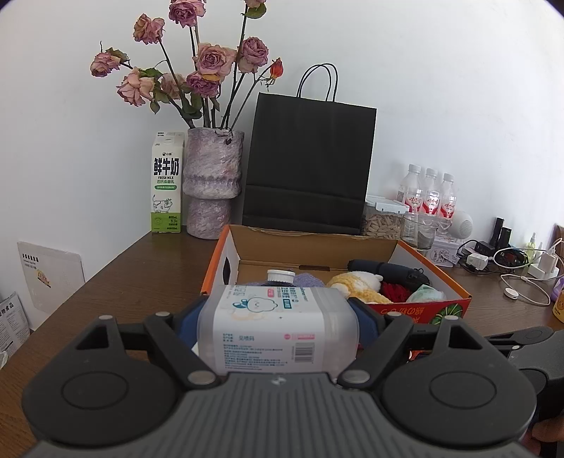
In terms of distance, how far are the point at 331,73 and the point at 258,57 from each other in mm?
254

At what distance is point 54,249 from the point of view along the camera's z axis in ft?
2.297

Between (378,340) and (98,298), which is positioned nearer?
(378,340)

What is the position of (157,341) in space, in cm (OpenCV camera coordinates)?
(-3.9, 3.4, 7.3)

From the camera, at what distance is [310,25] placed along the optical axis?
1.709 ft

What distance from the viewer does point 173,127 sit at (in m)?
0.604

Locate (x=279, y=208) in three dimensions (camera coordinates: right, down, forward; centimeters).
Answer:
(0.0, -5.9, 56.0)

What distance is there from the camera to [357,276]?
1.157ft

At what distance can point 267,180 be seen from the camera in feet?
1.783

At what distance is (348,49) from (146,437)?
0.758 metres

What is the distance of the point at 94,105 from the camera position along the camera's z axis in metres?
0.566

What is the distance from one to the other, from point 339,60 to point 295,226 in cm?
44.7

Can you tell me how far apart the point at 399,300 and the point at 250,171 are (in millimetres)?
379

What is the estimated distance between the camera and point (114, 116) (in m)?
0.583

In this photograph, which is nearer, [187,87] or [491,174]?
[187,87]

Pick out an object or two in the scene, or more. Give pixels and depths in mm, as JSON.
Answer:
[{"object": "black paper bag", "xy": [307, 165], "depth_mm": 535}, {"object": "red cardboard box", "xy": [317, 238], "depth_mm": 469}, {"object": "milk carton", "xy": [166, 183], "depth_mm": 551}]

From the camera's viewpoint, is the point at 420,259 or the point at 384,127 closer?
the point at 420,259

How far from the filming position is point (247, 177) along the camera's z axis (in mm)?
540
